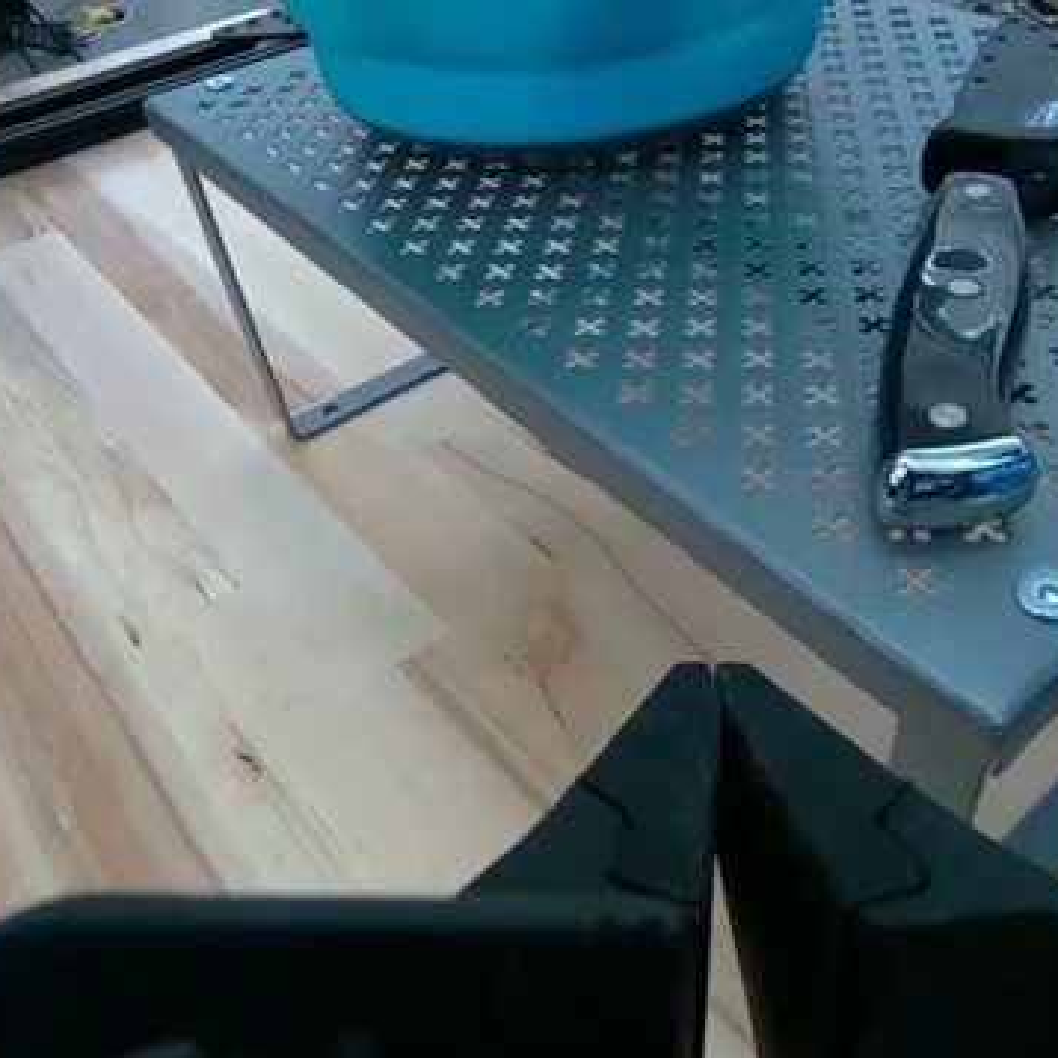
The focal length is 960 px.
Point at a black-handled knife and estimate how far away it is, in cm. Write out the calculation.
Pixel: (961, 463)
Edges: (887, 351), (1015, 351)
Size in the image = 1015 - 887 = 128 px
True size ≈ 2.0 cm
Depth = focal length * true size / size in the image = 960 * 2.0 / 128 = 15.0 cm
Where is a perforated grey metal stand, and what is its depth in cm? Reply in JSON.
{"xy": [644, 285], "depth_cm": 20.4}
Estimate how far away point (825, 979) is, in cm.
6.3
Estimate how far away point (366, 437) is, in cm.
39.7
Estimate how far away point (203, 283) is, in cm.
50.1
